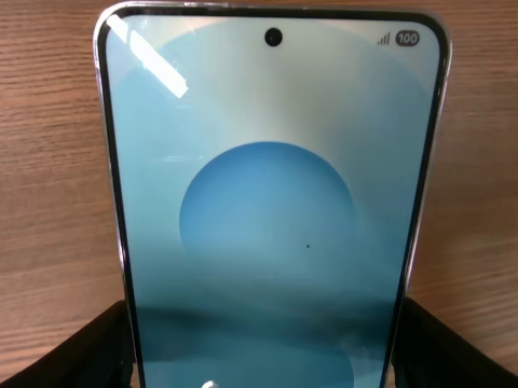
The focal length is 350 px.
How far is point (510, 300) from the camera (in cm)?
28.5
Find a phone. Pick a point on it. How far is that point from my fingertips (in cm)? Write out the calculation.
Where the fingertips would meet: pixel (259, 318), depth ≈ 9.5 cm
Phone: pixel (273, 102), depth ≈ 7.4 cm
Ahead = object depth - fingertip depth = 7.4 - 9.5 = -2.1 cm
Right of the fingertips ≈ 0.3 cm
Down from the fingertips ≈ -5.3 cm
Straight-line distance = sqrt(ahead^2 + right^2 + down^2) = sqrt((-2.1)^2 + 0.3^2 + (-5.3)^2) = 5.7 cm
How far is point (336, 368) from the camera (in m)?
0.096
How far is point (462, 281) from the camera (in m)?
0.269
